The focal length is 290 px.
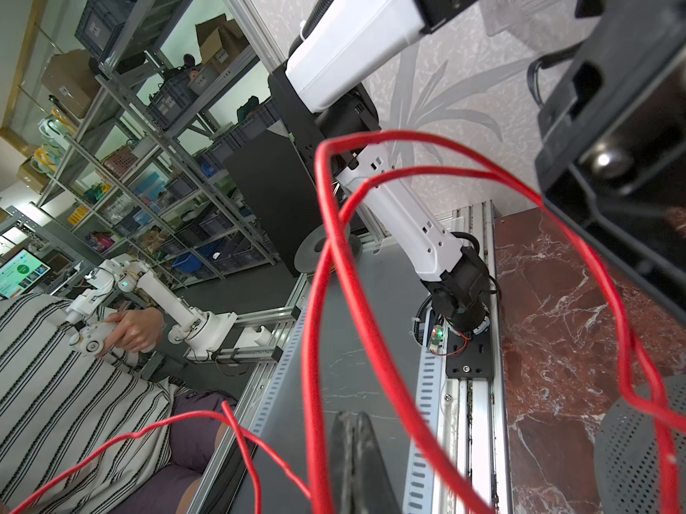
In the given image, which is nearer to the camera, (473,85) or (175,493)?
(473,85)

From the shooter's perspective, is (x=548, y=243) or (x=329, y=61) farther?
(x=548, y=243)

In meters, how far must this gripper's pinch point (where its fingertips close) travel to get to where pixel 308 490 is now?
0.48

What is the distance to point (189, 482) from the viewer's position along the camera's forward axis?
2.202 ft

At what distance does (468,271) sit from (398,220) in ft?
0.42

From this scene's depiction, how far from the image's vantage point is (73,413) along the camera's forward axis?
2.091ft

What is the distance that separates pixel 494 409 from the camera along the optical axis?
1.312 feet

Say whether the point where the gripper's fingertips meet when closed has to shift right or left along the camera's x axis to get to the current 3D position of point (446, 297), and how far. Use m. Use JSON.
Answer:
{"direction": "right", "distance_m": 0.148}

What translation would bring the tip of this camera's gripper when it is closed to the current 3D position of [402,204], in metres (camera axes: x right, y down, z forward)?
(0.076, -0.115, 0.279)

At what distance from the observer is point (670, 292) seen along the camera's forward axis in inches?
2.34

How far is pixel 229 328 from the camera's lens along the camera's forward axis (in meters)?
0.94

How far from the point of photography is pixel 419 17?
171 millimetres

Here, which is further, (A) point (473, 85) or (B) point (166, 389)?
(B) point (166, 389)

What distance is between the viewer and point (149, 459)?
731mm

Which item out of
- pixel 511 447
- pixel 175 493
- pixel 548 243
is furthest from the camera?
pixel 175 493

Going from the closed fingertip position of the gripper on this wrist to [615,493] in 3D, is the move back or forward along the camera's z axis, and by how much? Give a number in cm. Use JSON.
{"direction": "forward", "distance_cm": 15.2}

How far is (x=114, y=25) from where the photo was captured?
6.297ft

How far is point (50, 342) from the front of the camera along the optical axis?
636 mm

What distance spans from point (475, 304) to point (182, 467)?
795mm

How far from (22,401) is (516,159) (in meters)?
1.10

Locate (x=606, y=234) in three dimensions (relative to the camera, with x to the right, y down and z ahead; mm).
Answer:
(66, -5, 71)

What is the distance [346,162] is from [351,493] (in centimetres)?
32.1

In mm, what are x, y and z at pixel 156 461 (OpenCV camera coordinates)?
(-471, 484, 737)

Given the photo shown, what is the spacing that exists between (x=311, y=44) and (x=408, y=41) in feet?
0.31

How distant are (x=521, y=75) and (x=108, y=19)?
100.15 inches

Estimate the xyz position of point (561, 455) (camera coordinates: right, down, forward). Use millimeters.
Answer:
(255, 217, 331)

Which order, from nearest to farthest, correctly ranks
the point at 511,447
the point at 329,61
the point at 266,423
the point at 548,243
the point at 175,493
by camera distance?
the point at 329,61, the point at 511,447, the point at 548,243, the point at 266,423, the point at 175,493
